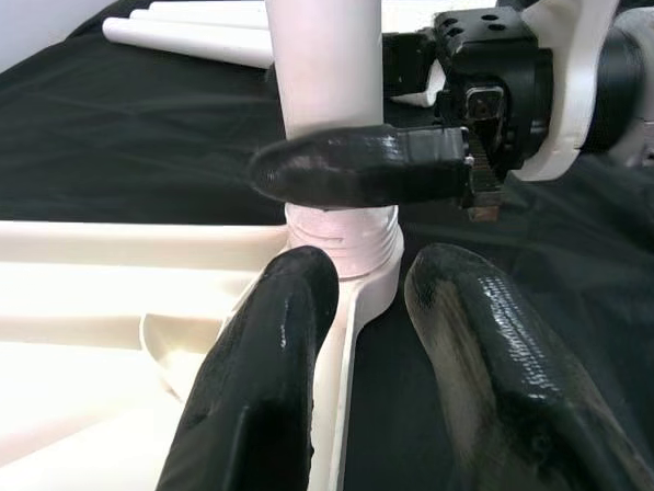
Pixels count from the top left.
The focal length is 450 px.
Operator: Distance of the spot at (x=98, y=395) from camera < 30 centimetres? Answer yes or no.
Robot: yes
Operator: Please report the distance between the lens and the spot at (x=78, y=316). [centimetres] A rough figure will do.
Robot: Roughly 23 centimetres from the viewpoint.
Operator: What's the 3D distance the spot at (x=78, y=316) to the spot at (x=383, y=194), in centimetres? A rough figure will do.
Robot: Around 17 centimetres, point to point.
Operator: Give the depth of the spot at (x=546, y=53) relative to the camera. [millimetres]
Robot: Somewhere near 149 millimetres.
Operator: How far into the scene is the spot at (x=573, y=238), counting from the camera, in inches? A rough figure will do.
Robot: Roughly 10 inches.
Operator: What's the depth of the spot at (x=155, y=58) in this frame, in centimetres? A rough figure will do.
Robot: 48 centimetres, roughly.
